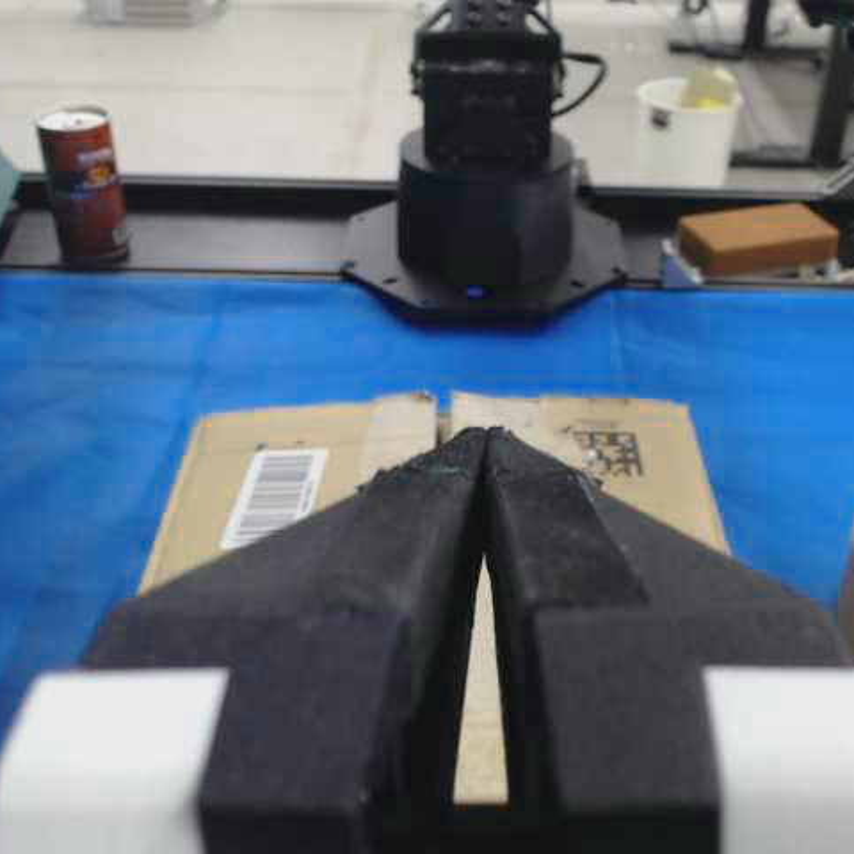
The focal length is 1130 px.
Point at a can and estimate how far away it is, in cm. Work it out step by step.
Location: (84, 177)
Edge pixels: (71, 108), (98, 268)
Size in pixels = √((98 − 71)² + (268 − 108)²) = 162 px
True size ≈ 12.2 cm
Distance from the camera = focal length × true size / size in pixels = 1130 × 12.2 / 162 = 85.1 cm
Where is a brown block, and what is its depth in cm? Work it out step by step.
Location: (783, 237)
Edge pixels: (681, 248), (837, 231)
Size in pixels = √((837 − 681)² + (248 − 231)²) = 157 px
True size ≈ 11.9 cm
Distance from the camera = focal length × true size / size in pixels = 1130 × 11.9 / 157 = 85.6 cm
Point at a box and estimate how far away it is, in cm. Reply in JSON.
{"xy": [265, 481], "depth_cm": 44.6}
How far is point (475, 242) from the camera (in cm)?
77.3
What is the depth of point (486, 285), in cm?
78.6
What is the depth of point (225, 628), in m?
0.072
